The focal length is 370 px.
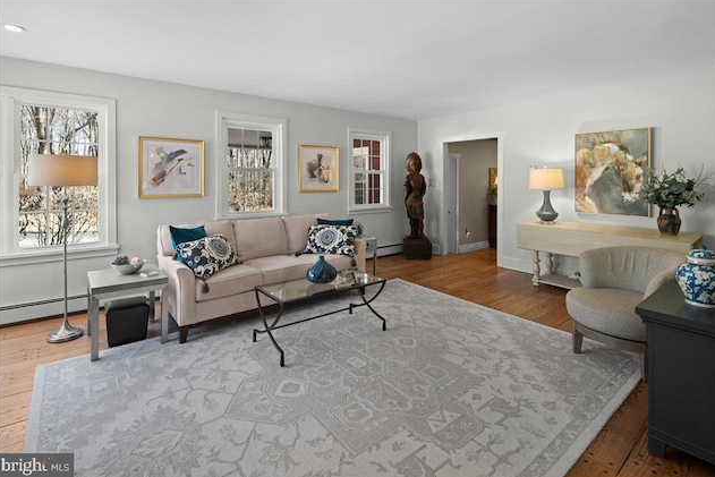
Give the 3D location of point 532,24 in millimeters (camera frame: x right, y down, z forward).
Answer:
(1282, -1575, 2722)

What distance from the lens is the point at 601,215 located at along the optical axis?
15.2ft

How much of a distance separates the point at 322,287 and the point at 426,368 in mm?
1058

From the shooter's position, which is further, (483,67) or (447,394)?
(483,67)

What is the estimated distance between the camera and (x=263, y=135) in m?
5.08

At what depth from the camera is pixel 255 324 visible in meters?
3.47

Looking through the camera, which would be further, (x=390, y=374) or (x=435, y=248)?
(x=435, y=248)

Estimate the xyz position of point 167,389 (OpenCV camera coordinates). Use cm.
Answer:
(-121, 96, 237)

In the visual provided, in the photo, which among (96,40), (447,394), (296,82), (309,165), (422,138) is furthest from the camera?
(422,138)

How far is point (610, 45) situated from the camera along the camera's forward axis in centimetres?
313

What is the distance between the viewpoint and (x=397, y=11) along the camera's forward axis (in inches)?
99.7

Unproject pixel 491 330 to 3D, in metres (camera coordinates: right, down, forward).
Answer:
(1.18, 0.81, 3.29)

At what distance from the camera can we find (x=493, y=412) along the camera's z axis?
6.91 ft

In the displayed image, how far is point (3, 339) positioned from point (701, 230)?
22.3 feet

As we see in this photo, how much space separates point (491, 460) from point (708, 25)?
3.40m

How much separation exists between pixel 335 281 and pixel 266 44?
6.81 ft

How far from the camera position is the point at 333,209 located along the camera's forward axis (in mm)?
5765

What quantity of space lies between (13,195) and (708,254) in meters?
5.19

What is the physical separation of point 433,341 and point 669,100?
12.4ft

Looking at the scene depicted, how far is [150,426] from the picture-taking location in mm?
1996

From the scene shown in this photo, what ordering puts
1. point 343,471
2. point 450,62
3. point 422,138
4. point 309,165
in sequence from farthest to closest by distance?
1. point 422,138
2. point 309,165
3. point 450,62
4. point 343,471

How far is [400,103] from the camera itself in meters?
5.36

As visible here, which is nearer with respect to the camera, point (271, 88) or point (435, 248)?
point (271, 88)
